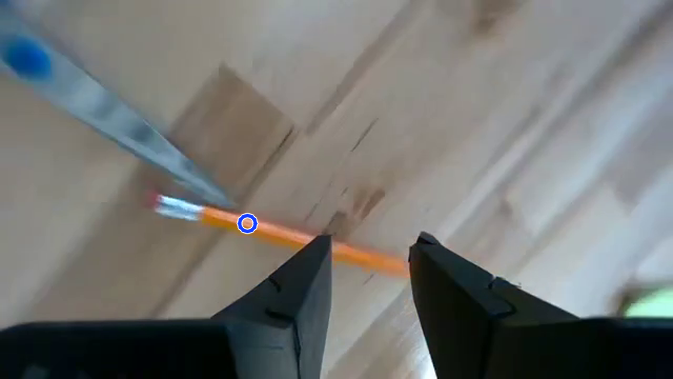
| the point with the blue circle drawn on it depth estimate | 14.4 centimetres |
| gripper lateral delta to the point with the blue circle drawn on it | left 5.1 centimetres |
